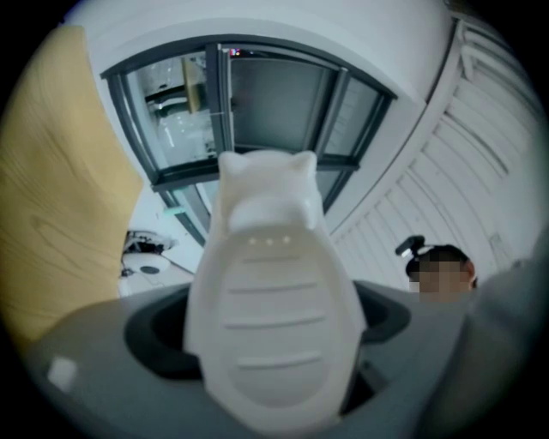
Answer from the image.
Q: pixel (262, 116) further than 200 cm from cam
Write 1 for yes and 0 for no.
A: 0
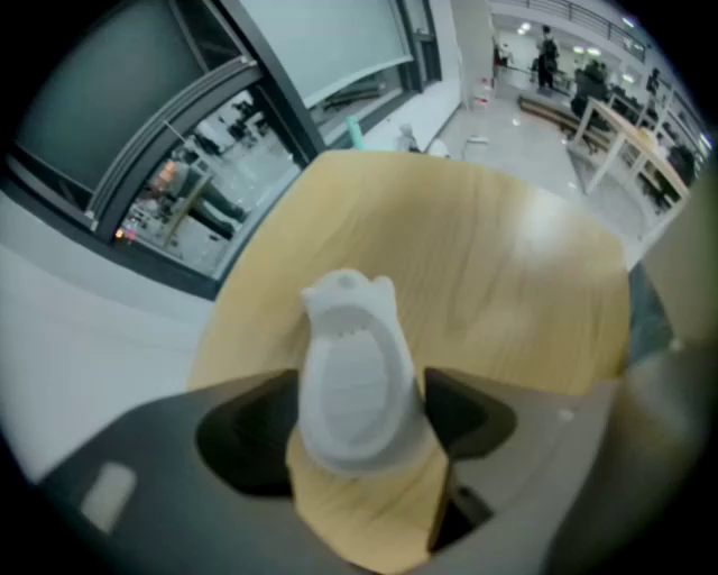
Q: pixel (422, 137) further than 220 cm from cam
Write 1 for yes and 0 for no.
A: 0
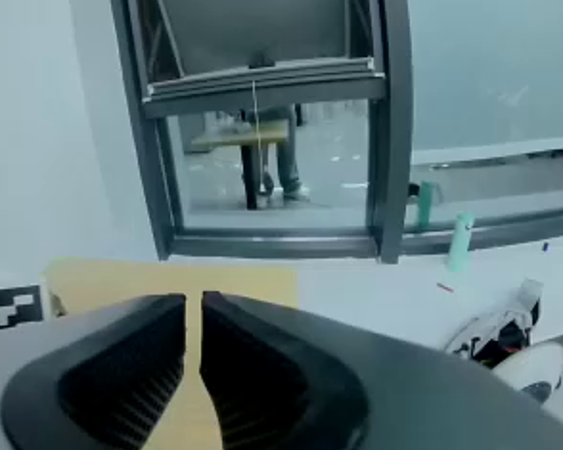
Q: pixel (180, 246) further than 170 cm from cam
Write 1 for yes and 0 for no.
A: 0
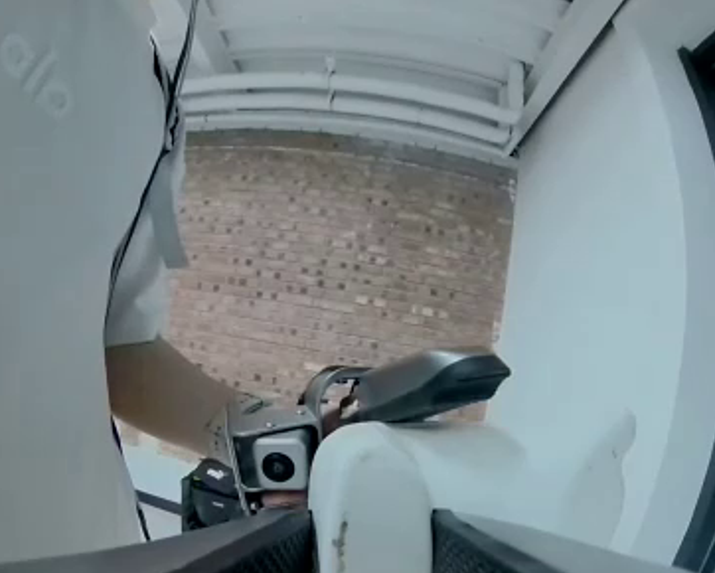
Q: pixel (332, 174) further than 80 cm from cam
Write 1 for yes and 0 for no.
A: 1
